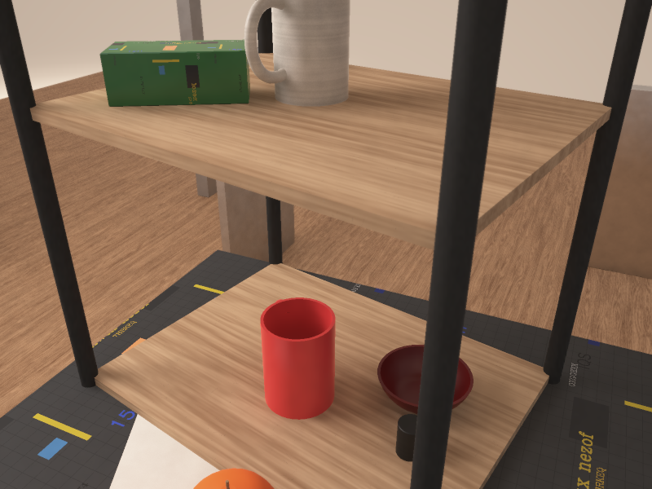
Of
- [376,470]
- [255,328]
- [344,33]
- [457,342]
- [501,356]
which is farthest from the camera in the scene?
[255,328]

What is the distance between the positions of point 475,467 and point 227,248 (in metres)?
1.831

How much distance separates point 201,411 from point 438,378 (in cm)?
34.0

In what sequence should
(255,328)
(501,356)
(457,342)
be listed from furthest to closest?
1. (255,328)
2. (501,356)
3. (457,342)

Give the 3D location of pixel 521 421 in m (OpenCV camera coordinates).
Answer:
(0.191, 0.174, 0.580)

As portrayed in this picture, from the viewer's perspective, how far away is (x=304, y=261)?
2650mm

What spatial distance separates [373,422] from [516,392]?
0.157 metres

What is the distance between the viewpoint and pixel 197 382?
2.059ft

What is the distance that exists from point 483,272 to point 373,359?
78.96 inches

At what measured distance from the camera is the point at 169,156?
0.405 m

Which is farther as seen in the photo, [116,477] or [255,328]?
[255,328]

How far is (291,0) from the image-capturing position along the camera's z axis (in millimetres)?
465

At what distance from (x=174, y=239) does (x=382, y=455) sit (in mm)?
2430

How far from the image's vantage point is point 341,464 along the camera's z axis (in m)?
0.532

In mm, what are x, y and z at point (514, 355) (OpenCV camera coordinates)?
(218, 128, 684)

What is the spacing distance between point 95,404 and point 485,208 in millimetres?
475

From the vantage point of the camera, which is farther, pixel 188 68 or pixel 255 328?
pixel 255 328

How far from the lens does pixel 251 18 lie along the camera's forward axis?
1.490 feet

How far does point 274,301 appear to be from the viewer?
2.505 ft

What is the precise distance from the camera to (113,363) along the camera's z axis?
654 mm

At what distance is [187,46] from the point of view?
1.648 ft

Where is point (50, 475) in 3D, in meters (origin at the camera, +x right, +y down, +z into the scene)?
(-0.249, 0.208, 0.535)

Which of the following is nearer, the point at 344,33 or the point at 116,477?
the point at 344,33
